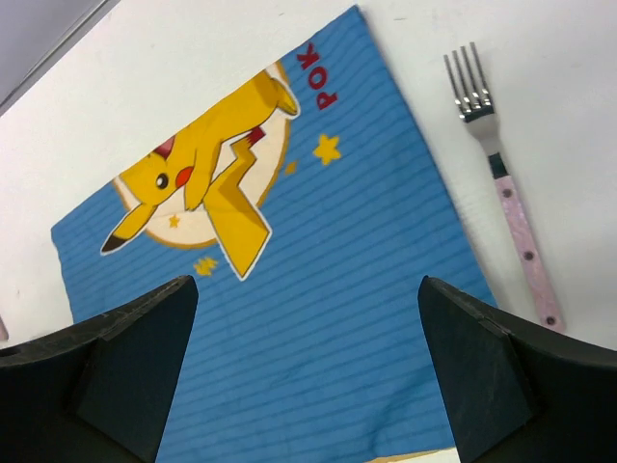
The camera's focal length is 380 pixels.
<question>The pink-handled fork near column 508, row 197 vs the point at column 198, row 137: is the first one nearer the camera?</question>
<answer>yes</answer>
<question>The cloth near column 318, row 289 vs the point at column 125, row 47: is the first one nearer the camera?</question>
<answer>yes</answer>
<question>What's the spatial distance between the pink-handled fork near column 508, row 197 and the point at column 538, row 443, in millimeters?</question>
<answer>Measured in 3D, the distance from the pink-handled fork near column 508, row 197 to the point at column 538, row 443 is 230 mm.</answer>
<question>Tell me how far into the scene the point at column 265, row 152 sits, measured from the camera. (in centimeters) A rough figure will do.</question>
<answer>The depth of the point at column 265, row 152 is 37 cm.</answer>
